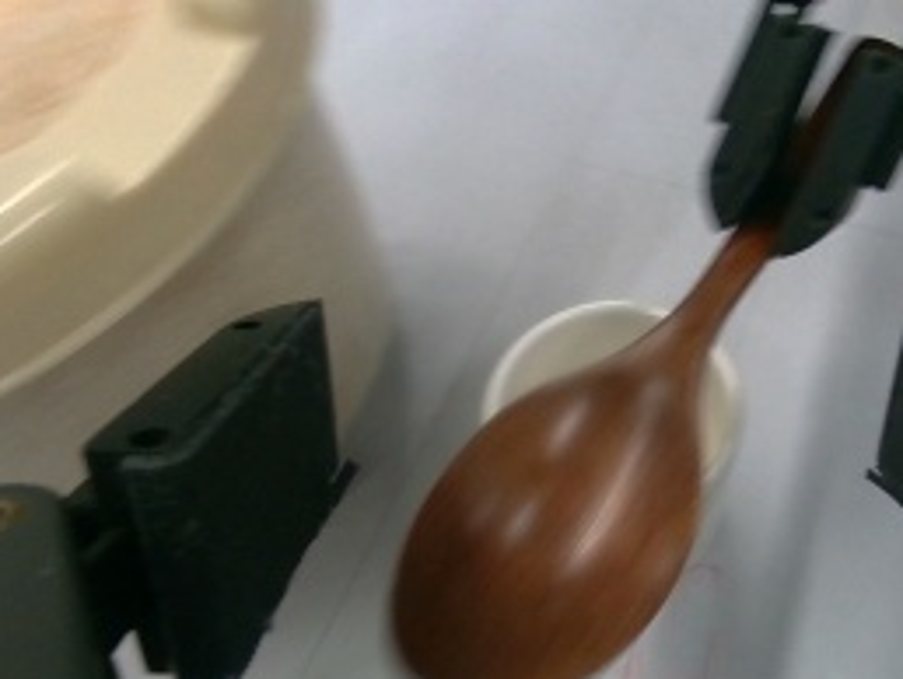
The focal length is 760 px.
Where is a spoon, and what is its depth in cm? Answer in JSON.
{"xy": [558, 519], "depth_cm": 10.8}
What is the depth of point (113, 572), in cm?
7.3
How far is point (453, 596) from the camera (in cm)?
10.8
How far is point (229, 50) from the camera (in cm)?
14.3
